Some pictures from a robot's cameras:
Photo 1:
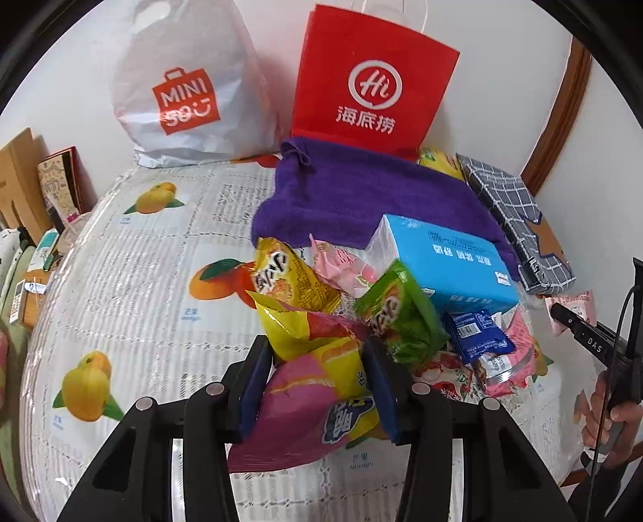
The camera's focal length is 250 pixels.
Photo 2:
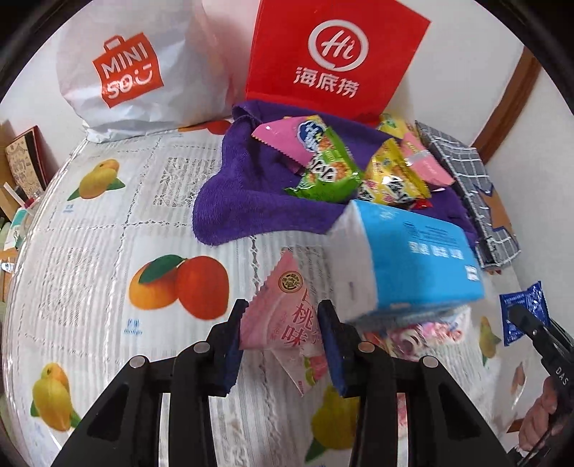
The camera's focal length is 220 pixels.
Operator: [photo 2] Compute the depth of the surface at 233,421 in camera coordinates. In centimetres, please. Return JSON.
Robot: {"value_cm": 11.2}
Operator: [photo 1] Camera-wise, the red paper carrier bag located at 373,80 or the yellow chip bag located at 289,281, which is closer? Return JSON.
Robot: {"value": "yellow chip bag"}
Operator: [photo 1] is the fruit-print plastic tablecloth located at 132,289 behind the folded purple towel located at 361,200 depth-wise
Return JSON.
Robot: {"value": false}
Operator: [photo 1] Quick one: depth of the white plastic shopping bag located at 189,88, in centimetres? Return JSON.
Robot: {"value_cm": 21.8}
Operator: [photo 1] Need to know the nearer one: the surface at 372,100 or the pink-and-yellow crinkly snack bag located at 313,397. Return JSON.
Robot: {"value": "pink-and-yellow crinkly snack bag located at 313,397"}
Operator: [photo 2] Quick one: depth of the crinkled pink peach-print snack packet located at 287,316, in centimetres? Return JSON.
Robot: {"value_cm": 9.5}
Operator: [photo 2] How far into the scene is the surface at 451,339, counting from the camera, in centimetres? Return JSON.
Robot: {"value_cm": 15.5}
